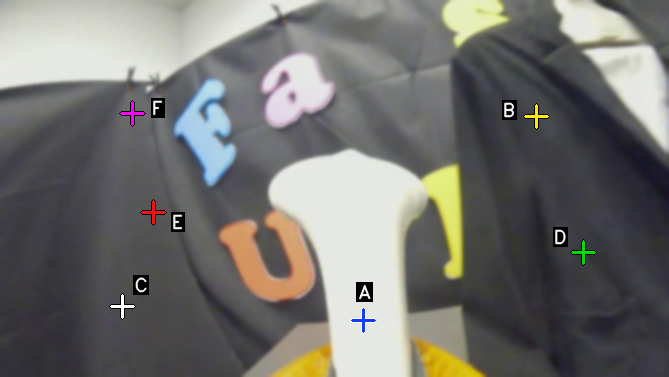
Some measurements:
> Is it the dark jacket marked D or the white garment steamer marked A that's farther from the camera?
The dark jacket
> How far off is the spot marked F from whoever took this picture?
Around 88.7 cm
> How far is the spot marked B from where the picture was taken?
Around 26.9 cm
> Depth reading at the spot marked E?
Around 88.5 cm
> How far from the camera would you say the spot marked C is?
Around 65.1 cm
